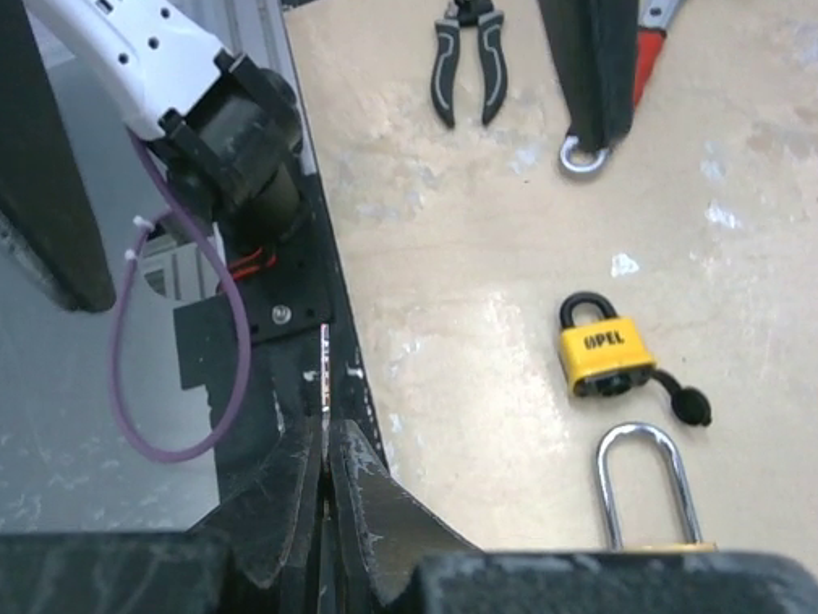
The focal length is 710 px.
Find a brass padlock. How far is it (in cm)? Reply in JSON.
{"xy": [635, 428], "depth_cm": 40.5}
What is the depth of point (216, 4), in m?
0.649
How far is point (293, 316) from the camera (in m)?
0.489
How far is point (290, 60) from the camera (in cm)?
59.9
